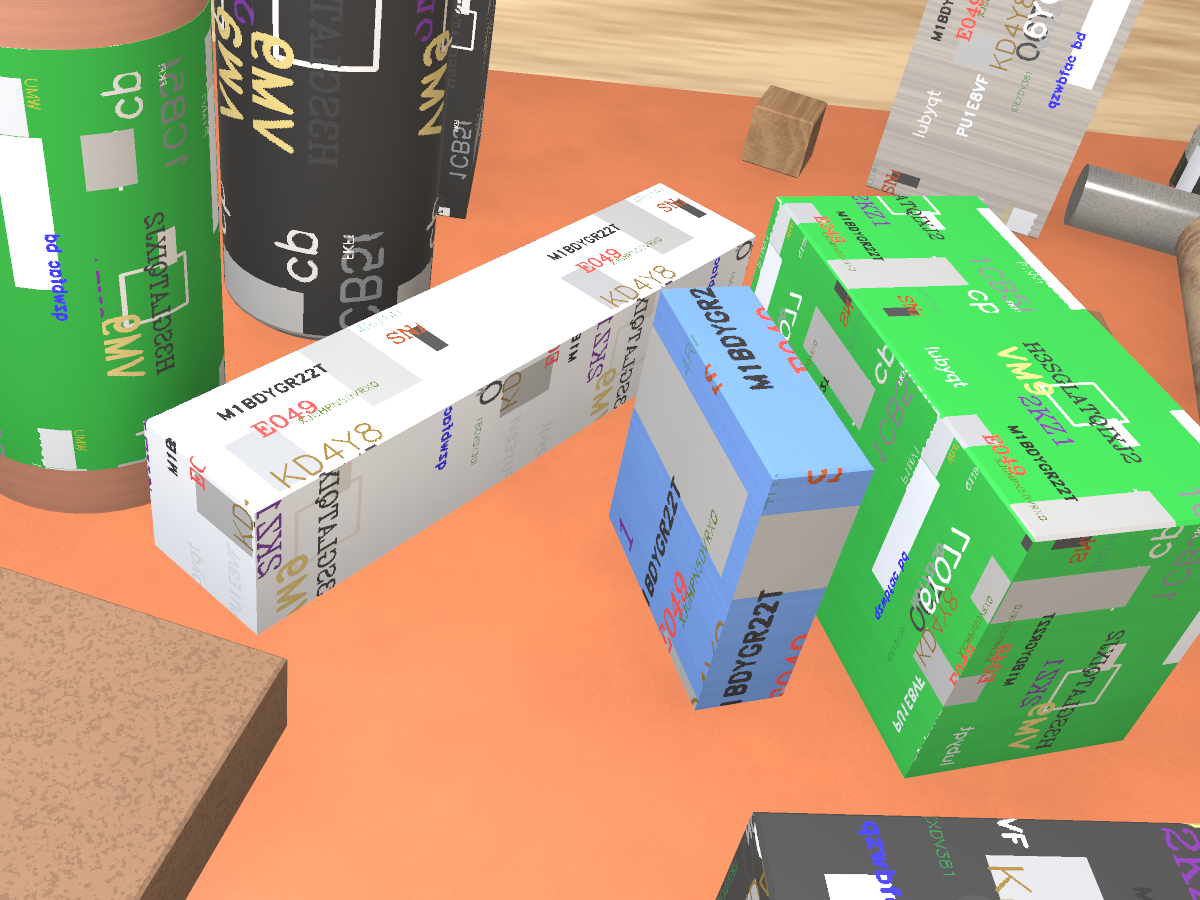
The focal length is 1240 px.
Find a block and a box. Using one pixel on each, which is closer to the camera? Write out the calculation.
Block: at (783, 131), depth ≈ 51.9 cm
Box: at (732, 493), depth ≈ 27.2 cm
Depths: 27.2 < 51.9
Closer: box
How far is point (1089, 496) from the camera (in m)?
0.259
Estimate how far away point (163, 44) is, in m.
0.256
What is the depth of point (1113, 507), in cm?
25.7
